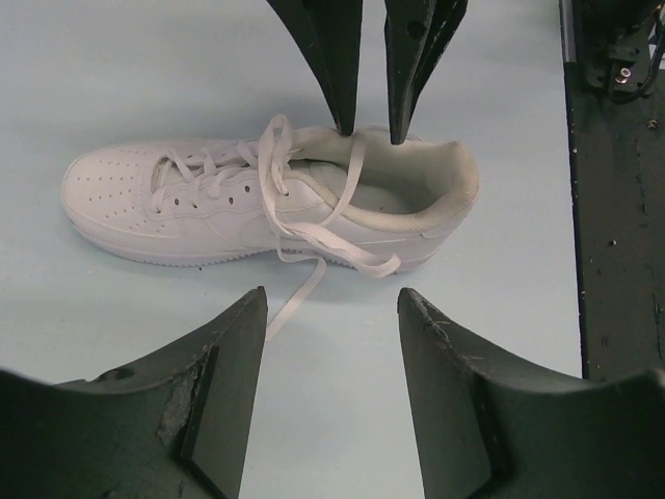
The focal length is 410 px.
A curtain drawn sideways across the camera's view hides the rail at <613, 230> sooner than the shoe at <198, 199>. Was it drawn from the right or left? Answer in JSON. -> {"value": "right"}
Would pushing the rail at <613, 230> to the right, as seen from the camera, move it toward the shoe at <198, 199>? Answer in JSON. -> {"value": "no"}
